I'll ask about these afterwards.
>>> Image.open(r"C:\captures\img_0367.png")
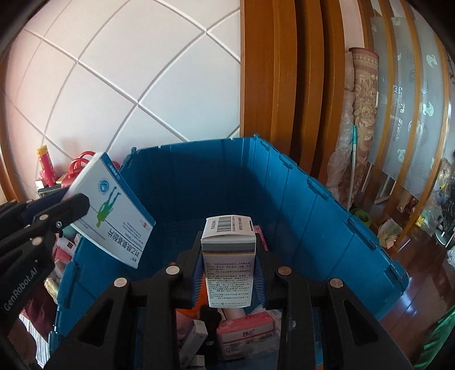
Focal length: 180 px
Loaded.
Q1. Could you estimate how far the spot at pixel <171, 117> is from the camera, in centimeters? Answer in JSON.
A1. {"estimate_cm": 66.9}

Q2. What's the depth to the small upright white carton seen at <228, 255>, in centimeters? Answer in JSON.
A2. {"estimate_cm": 9.3}

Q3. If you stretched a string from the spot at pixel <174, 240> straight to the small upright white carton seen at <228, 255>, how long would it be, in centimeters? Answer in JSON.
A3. {"estimate_cm": 52.4}

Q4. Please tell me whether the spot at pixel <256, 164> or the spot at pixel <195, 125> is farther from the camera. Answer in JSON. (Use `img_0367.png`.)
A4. {"estimate": "spot at pixel <195, 125>"}

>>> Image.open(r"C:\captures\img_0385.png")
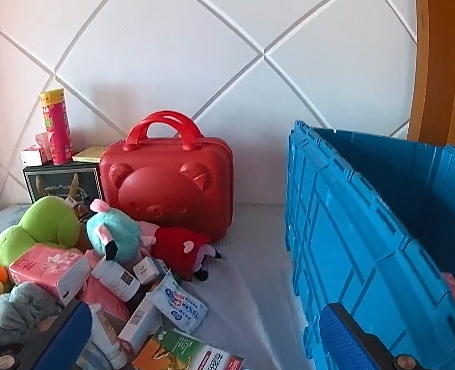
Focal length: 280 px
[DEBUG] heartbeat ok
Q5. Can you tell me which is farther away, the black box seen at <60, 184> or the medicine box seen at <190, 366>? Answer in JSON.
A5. {"estimate": "black box"}

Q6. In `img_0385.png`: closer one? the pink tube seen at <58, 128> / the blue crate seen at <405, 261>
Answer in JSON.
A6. {"estimate": "blue crate"}

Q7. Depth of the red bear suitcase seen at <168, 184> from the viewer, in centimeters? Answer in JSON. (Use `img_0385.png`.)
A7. {"estimate_cm": 55.4}

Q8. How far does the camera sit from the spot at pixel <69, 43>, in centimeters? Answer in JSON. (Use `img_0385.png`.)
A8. {"estimate_cm": 62.9}

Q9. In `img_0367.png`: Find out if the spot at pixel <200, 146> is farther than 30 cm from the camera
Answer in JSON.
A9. {"estimate": true}

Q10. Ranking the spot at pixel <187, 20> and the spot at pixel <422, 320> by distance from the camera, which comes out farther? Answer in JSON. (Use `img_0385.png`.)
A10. {"estimate": "spot at pixel <187, 20>"}

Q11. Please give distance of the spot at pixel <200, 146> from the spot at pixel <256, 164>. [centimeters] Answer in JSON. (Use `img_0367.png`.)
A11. {"estimate_cm": 18.4}

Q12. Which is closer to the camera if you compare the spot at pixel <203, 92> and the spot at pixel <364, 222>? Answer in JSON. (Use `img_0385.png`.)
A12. {"estimate": "spot at pixel <364, 222>"}

